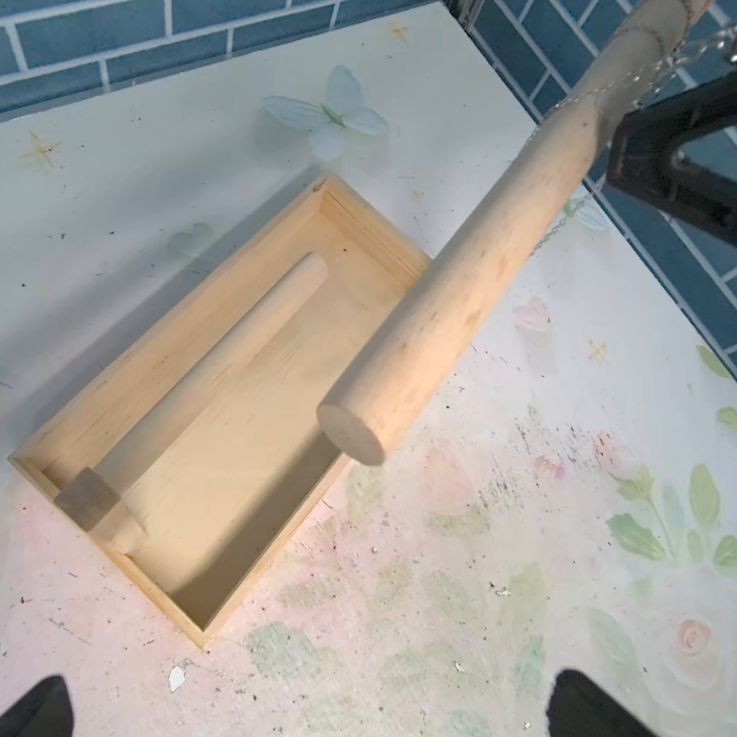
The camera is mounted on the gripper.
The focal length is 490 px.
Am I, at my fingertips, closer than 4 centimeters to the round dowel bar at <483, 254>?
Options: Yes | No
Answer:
No
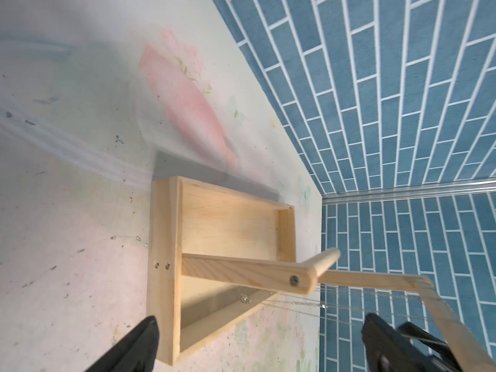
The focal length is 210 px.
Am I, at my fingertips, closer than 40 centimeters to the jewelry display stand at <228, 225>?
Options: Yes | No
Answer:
Yes
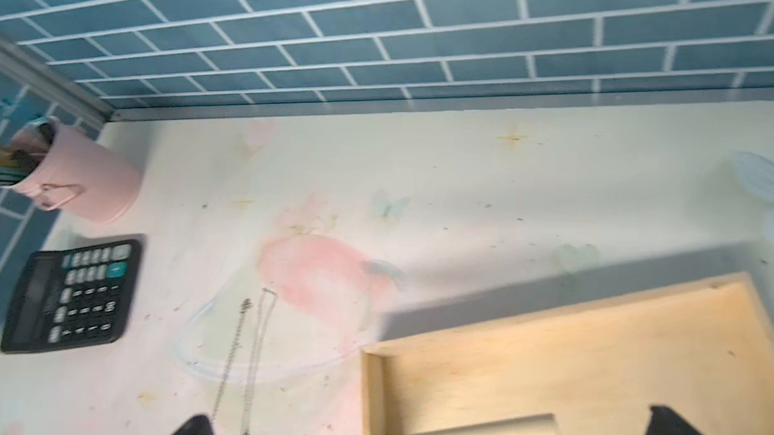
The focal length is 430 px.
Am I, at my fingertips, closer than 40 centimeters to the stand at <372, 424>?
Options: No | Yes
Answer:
Yes
